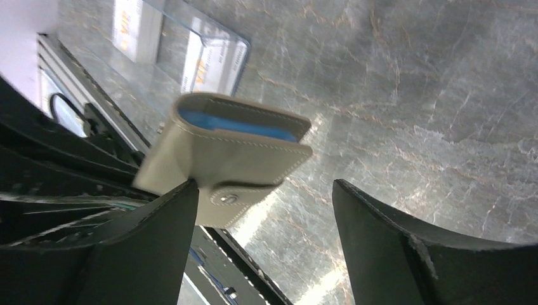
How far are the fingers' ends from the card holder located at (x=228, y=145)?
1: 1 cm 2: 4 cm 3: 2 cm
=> 2
